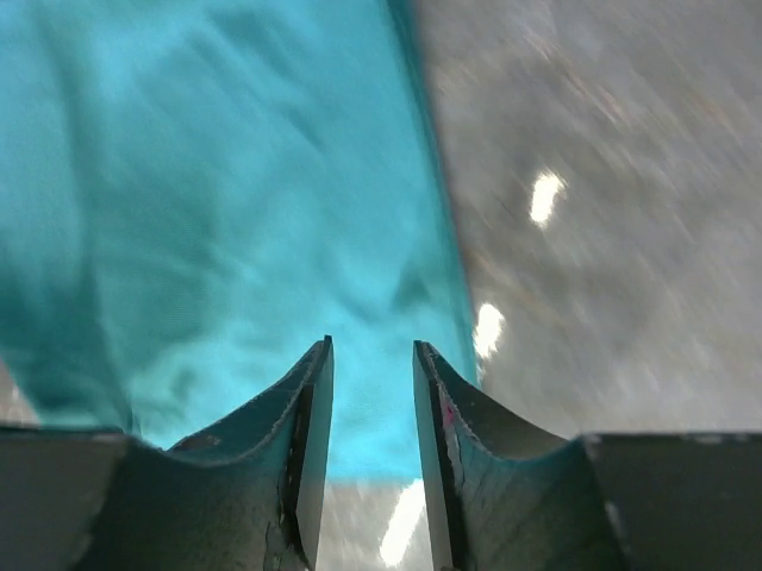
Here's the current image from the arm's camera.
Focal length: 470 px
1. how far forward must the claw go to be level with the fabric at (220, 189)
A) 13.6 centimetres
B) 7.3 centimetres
B
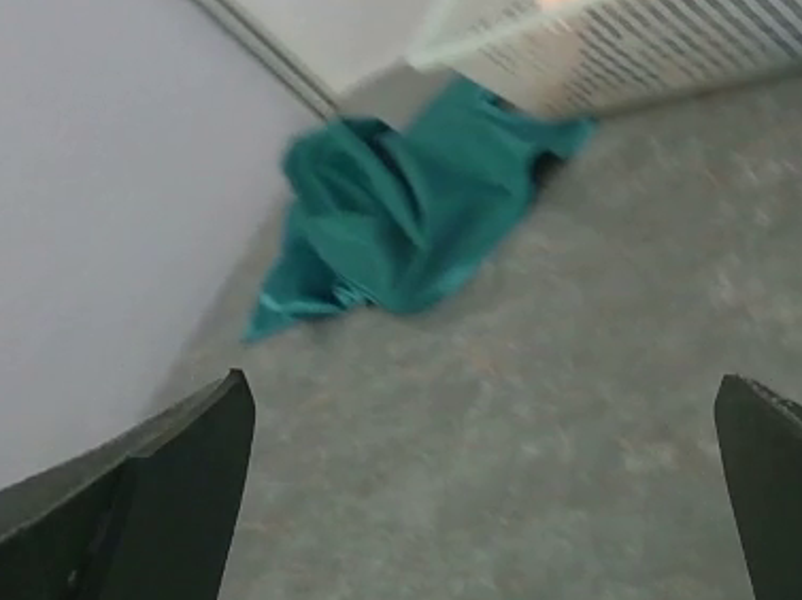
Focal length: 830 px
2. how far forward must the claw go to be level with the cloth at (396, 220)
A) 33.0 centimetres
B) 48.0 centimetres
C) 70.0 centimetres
A
